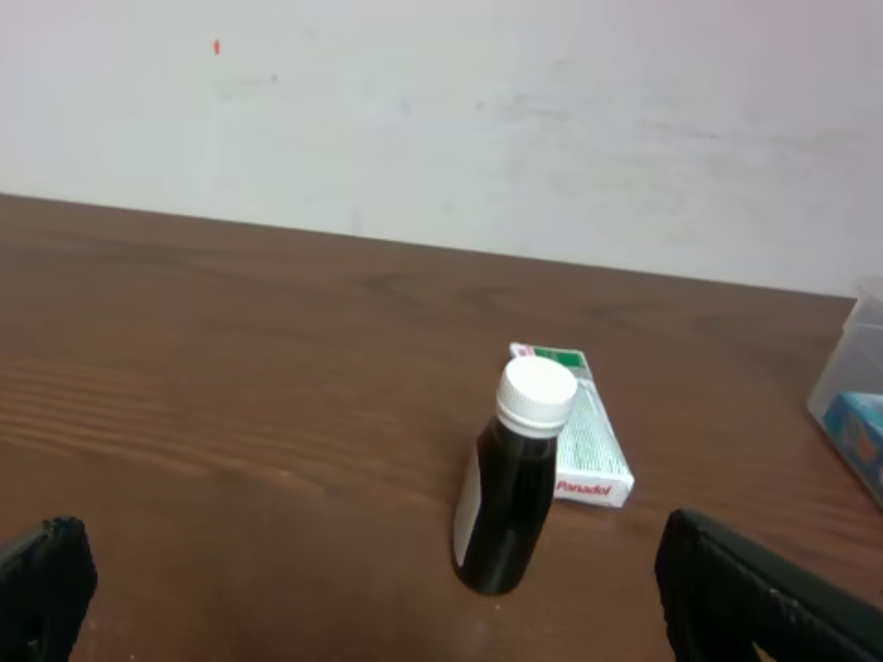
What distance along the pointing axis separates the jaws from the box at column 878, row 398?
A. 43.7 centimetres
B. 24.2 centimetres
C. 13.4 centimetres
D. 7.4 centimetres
B
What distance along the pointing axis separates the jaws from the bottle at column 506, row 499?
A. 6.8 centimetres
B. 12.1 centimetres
B
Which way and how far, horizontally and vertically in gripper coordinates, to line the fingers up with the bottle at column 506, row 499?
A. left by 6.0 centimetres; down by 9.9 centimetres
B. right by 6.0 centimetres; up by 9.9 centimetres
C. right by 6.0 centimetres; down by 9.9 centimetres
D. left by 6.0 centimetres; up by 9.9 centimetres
C
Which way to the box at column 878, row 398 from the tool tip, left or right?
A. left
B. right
B
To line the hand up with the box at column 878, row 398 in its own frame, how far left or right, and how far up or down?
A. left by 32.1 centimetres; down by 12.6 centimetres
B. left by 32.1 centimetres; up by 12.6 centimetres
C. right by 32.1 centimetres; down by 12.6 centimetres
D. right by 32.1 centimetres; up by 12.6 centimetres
C
